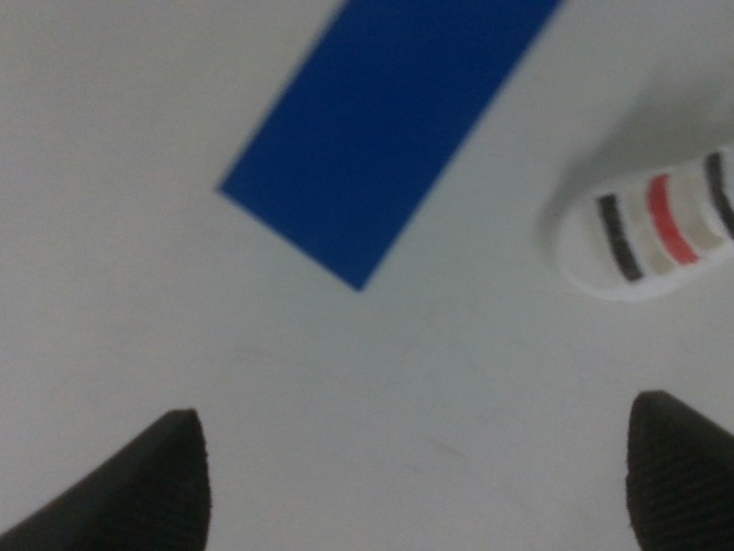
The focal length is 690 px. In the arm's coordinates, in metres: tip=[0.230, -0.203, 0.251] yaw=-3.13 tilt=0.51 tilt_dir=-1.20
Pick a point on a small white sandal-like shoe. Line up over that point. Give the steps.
Small white sandal-like shoe: pixel (661, 222)
Going straight down, the gripper lands at: (505, 387)
Gap right in the picture ≈ 0.073 m
Gap up in the picture ≈ 0.070 m
Picture right, in the arm's axes = (cos(yaw), sin(yaw)) = (cos(-3.13), sin(-3.13)) = (-1.000, -0.012)
Picture up, in the arm's axes = (-sin(yaw), cos(yaw)) = (0.012, -1.000)
Move = gap right × picture right + gap up × picture up = 0.073 × (-1.000, -0.012) + 0.070 × (0.012, -1.000) = (-0.072, -0.071) m
Target = tip + move = (0.230, -0.203) + (-0.072, -0.071) = (0.158, -0.274) m
Length of the move = √((-0.072)² + (-0.071)²) = 0.101 m
Already lined up (within 0.02 m)? 0.101 ≥ 0.02, so no
